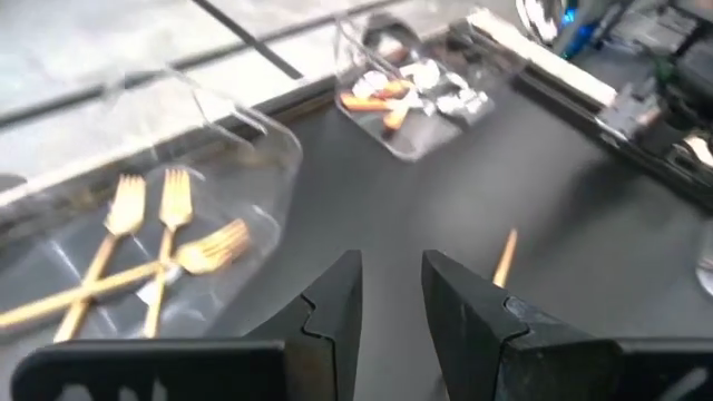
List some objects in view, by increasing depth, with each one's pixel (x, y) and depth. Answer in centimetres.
- wooden fork: [210, 254], 31.2 cm
- wooden fork: [125, 216], 31.8 cm
- wooden fork: [175, 212], 33.0 cm
- wooden stick: [499, 279], 35.7 cm
- clear plastic container: [241, 163], 39.0 cm
- orange handled utensil: [394, 119], 47.1 cm
- orange handled utensil: [352, 103], 47.5 cm
- orange handled utensil: [393, 88], 50.5 cm
- clear plastic container: [414, 95], 50.7 cm

